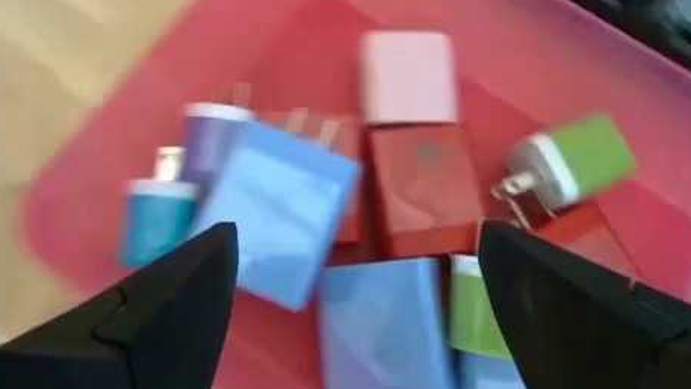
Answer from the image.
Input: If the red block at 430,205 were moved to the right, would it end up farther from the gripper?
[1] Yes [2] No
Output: [1] Yes
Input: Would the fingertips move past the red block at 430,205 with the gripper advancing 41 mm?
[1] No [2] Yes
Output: [1] No
